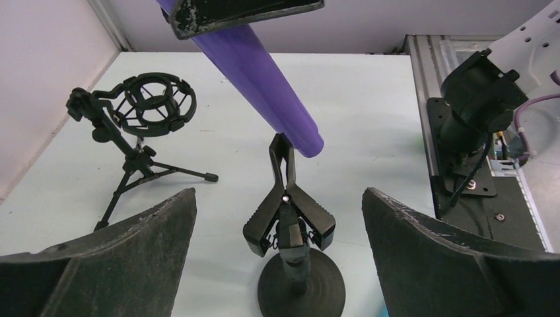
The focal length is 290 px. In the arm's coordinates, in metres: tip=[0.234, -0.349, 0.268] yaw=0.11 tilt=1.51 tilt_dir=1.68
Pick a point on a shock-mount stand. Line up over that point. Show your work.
Shock-mount stand: at (300, 290)
Spot straight below the gripper: (283, 211)
Error right in the image ≈ -0.004 m
Error up in the image ≈ 0.003 m
Image right, in the arm's axes = (cos(yaw), sin(yaw)) = (cos(0.11), sin(0.11)) = (0.994, 0.110)
Image up, in the arm's axes = (-sin(yaw), cos(yaw)) = (-0.110, 0.994)
Move = error right * image right + error up * image up = -0.004 * (0.994, 0.110) + 0.003 * (-0.110, 0.994) = (-0.004, 0.003) m
Goal = tip + move = (0.234, -0.349) + (-0.004, 0.003) = (0.230, -0.346) m
Distance to move = sqrt((-0.004)^2 + 0.003^2) = 0.005 m
Lined up before the move (within 0.02 m)? 0.005 < 0.02, so yes
